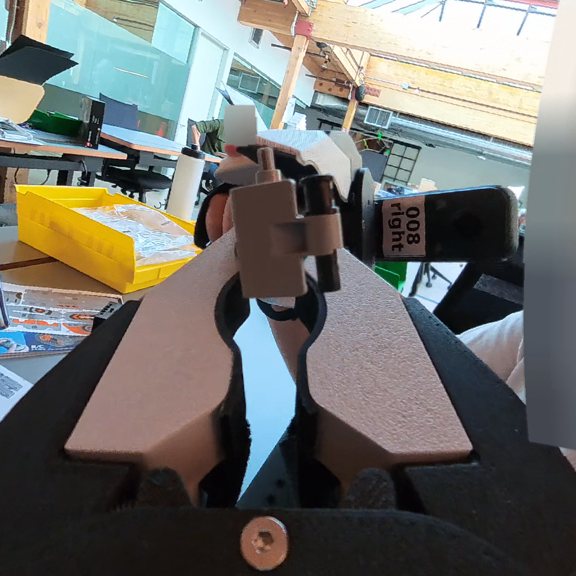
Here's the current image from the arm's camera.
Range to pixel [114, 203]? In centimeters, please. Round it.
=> Around 88 centimetres.
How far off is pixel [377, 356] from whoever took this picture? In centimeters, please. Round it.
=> Around 8 centimetres.
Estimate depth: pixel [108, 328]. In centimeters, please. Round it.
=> Around 9 centimetres.
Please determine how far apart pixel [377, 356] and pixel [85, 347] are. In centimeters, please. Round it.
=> Around 6 centimetres.
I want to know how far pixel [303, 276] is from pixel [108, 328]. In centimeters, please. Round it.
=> Around 4 centimetres.
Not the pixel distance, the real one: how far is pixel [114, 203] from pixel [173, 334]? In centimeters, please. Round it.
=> Around 89 centimetres.
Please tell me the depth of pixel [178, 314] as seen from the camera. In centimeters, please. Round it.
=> Around 9 centimetres.
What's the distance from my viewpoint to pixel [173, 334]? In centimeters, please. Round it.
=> Around 9 centimetres.
